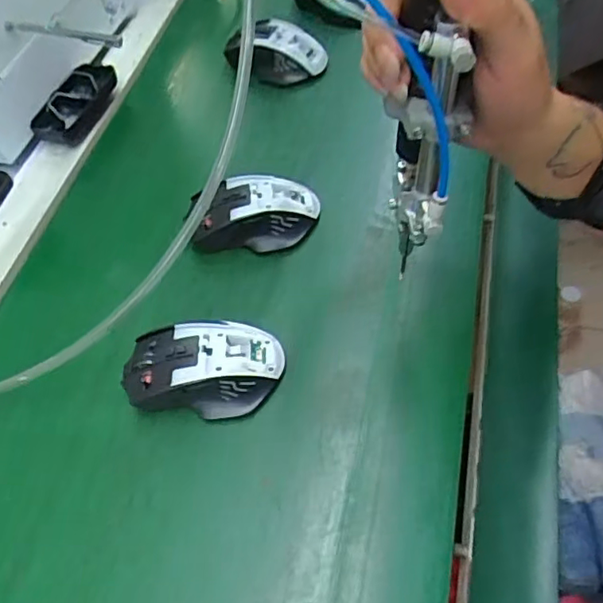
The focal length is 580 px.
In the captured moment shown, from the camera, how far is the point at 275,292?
475 millimetres

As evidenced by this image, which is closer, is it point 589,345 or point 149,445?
point 149,445

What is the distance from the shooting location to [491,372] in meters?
0.42

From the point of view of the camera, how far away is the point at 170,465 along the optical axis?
1.342 ft

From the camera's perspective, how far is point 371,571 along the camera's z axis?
1.174 feet

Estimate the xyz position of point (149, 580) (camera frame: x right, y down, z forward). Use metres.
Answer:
(-0.096, 0.177, 0.367)

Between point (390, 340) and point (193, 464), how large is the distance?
17.4 centimetres

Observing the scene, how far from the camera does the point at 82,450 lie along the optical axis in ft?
1.39

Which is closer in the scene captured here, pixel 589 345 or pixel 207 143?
pixel 207 143

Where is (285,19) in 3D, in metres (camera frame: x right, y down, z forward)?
(-0.016, -0.299, 0.615)

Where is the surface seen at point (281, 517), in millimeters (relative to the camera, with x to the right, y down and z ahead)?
(-13, 142, 383)

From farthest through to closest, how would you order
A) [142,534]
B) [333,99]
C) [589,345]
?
[589,345] → [333,99] → [142,534]

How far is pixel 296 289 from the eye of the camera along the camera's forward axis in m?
0.48

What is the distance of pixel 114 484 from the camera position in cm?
40.7

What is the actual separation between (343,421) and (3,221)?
378 mm

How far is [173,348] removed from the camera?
0.42 meters

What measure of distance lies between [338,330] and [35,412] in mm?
241

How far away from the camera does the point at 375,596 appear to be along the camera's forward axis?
13.82 inches

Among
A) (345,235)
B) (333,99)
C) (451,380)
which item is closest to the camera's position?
(451,380)

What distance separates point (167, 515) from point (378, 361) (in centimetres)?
18.6

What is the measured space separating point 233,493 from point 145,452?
0.07 metres

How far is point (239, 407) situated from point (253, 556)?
0.10 meters

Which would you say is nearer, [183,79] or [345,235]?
[345,235]
